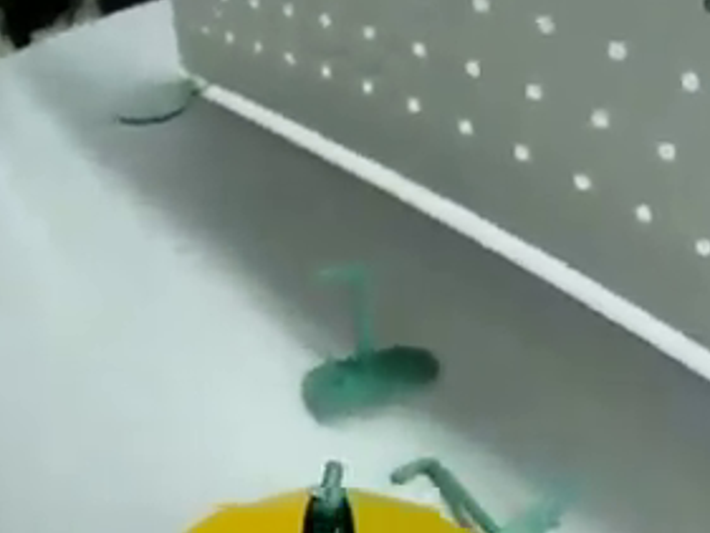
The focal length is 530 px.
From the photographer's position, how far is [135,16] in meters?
0.474

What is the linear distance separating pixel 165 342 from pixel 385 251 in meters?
0.097

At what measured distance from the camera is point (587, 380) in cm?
17.9

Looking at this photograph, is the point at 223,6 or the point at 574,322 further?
the point at 223,6

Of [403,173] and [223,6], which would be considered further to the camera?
[223,6]

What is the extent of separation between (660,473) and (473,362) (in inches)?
3.13

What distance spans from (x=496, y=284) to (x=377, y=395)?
74 millimetres

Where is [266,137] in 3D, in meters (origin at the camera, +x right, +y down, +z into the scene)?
(-0.049, -0.072, 0.291)

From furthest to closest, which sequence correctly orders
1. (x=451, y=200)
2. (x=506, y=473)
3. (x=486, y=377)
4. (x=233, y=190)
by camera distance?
(x=233, y=190), (x=451, y=200), (x=486, y=377), (x=506, y=473)

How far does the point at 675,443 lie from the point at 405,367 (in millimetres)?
103

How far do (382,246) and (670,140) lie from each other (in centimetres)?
12.4

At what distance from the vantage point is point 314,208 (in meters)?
0.246

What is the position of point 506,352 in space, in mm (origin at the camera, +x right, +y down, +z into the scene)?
(55, 31, 188)

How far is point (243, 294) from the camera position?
20.6cm

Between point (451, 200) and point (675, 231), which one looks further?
point (451, 200)

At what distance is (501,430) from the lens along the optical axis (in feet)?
0.544

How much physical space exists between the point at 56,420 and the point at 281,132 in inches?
7.67

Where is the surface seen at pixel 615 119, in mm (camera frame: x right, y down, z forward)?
(88, -48, 160)

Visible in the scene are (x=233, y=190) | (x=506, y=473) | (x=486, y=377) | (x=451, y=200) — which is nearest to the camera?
(x=506, y=473)

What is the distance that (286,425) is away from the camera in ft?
0.544

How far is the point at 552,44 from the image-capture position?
0.528 ft

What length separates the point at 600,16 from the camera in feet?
0.470

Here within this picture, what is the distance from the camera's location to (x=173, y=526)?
5.44 inches
